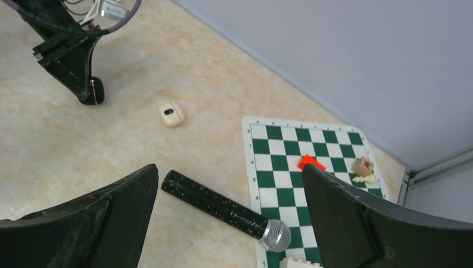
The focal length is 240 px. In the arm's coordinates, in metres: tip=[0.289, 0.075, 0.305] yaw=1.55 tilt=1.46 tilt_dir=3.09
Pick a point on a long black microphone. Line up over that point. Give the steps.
Long black microphone: at (268, 230)
Where the gripper would land: (181, 246)
Error right in the picture: about 0.132 m
Error up in the picture: about 0.023 m
Picture right, in the arm's axes = (cos(yaw), sin(yaw)) = (cos(1.55), sin(1.55)) = (0.021, 1.000)
Picture up, in the arm's axes = (-sin(yaw), cos(yaw)) = (-1.000, 0.021)
Move = error right * picture right + error up * picture up = 0.132 * (0.021, 1.000) + 0.023 * (-1.000, 0.021) = (-0.020, 0.132) m
New position = tip + move = (0.289, 0.075) + (-0.020, 0.132) = (0.269, 0.207) m
Length of the move = sqrt((-0.020)^2 + 0.132^2) = 0.134 m
Lined up before the move (within 0.02 m)? 0.134 >= 0.02, so no
